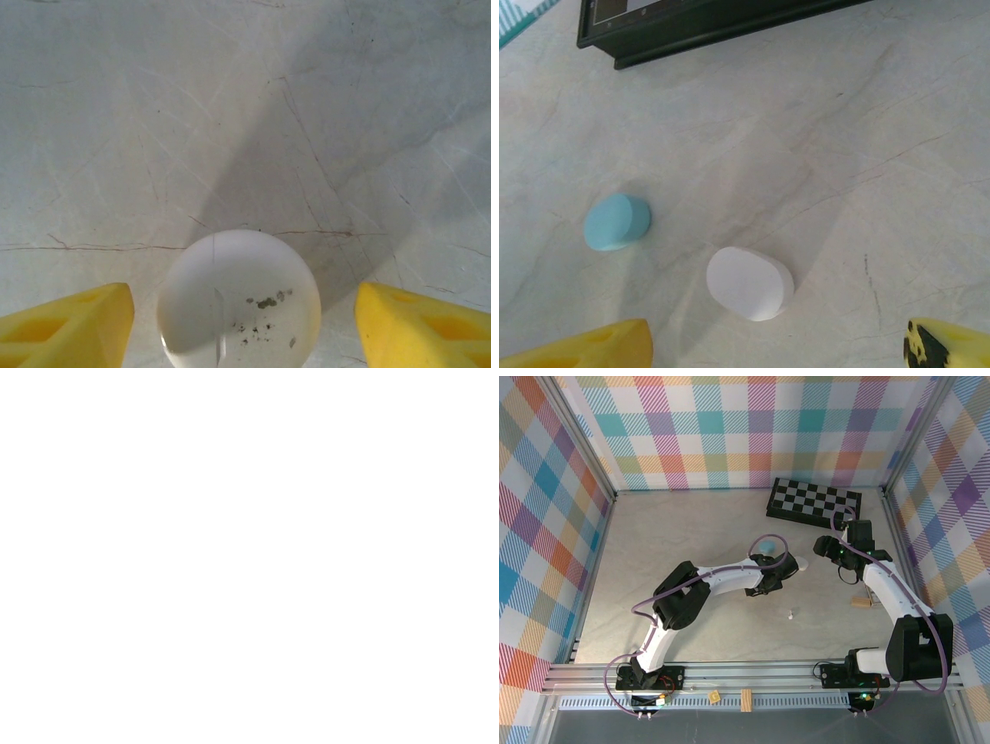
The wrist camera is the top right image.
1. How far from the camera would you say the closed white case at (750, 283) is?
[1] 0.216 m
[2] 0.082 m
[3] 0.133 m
[1] 0.216 m
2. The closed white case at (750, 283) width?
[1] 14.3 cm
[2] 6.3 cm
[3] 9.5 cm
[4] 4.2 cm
[4] 4.2 cm
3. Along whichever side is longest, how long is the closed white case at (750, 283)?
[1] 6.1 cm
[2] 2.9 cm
[1] 6.1 cm
